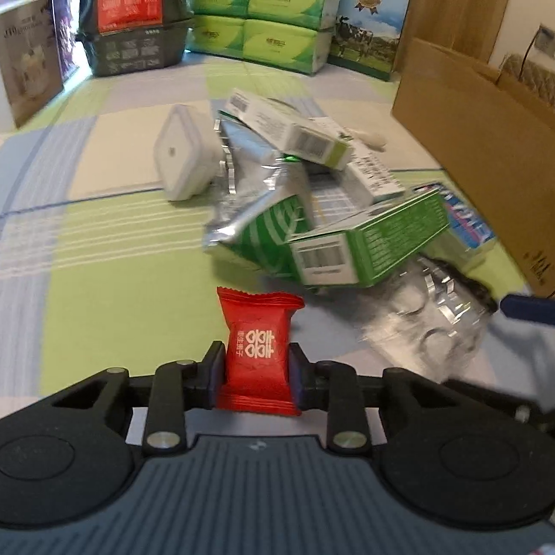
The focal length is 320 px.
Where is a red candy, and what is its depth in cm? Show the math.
Pixel: (257, 320)
Opposite edges: (256, 411), (260, 294)
Size in the image = √((260 − 256)² + (411 − 294)²) = 117 px
True size ≈ 5.7 cm
Distance = focal length × true size ÷ size in the image = 320 × 5.7 ÷ 117 = 15.6 cm
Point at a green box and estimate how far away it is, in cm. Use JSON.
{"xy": [219, 35], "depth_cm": 45.4}
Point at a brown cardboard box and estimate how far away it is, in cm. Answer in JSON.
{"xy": [492, 129], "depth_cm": 23.2}
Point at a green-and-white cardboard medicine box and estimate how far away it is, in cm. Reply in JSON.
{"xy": [293, 133], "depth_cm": 21.9}
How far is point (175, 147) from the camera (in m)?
0.228
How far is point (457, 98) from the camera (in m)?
0.264
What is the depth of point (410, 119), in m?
0.359
